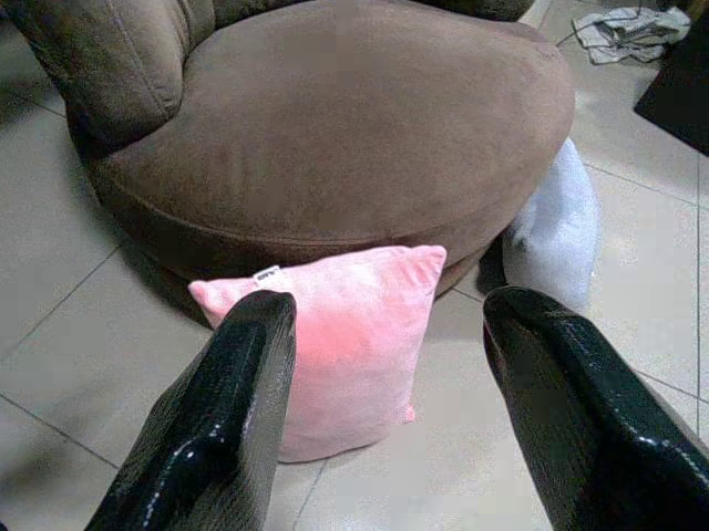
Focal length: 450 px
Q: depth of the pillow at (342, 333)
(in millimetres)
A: 493
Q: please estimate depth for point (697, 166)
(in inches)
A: 48.1
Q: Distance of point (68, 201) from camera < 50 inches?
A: Yes
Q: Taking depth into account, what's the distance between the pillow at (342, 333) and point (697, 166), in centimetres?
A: 124.7
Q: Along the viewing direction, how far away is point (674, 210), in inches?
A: 43.9
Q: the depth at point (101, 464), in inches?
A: 27.9
